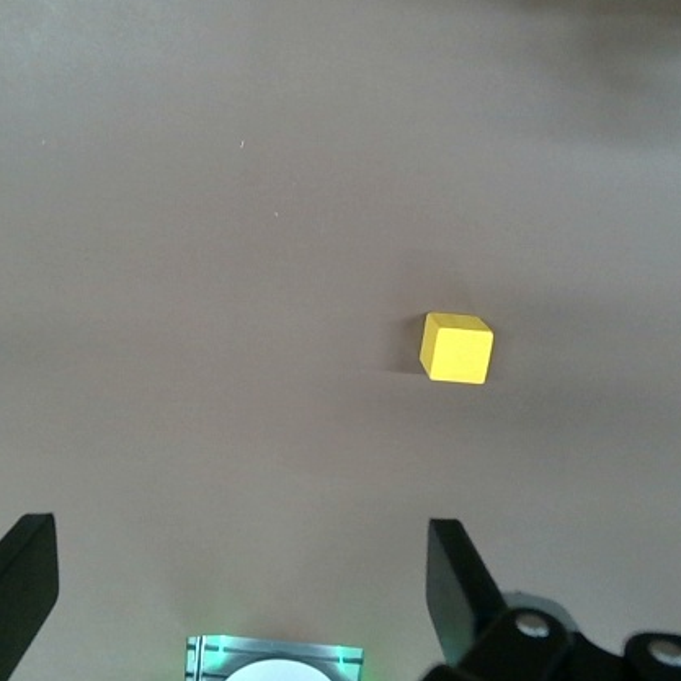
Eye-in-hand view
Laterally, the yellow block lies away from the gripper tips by 0.160 m right.
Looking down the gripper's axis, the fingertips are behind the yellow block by 0.383 m.
